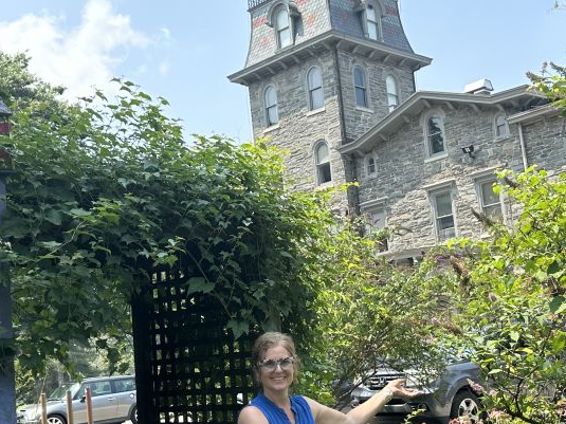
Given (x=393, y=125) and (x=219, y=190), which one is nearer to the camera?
(x=219, y=190)

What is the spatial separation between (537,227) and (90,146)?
2127 millimetres

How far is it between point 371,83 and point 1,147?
2825cm

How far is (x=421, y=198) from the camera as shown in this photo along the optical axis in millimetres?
27549

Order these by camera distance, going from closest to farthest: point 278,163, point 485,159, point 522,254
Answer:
point 522,254
point 278,163
point 485,159

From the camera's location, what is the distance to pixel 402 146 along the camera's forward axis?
93.2 feet

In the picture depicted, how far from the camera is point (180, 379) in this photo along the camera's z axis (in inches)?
198

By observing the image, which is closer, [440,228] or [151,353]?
[151,353]

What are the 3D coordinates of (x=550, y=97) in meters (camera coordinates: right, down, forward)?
(1.41, -0.60, 4.36)

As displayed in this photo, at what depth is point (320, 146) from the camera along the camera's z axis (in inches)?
1197

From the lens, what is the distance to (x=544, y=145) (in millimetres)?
24165

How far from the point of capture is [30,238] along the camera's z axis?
12.4ft

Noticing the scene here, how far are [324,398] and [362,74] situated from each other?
25395mm

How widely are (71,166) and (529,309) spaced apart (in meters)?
2.28

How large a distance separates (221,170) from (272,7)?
29342 mm

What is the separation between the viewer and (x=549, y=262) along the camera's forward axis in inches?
137

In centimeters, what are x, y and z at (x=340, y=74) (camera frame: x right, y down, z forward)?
(207, -488, 3002)

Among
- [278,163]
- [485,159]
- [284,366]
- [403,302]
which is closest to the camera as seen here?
[284,366]

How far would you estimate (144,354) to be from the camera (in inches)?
208

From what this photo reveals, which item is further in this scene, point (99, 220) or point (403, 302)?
point (403, 302)

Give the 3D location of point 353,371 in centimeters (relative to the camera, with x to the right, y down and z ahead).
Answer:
(79, 178, 922)

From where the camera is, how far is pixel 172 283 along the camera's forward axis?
484 cm

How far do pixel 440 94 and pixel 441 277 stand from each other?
18.3 metres
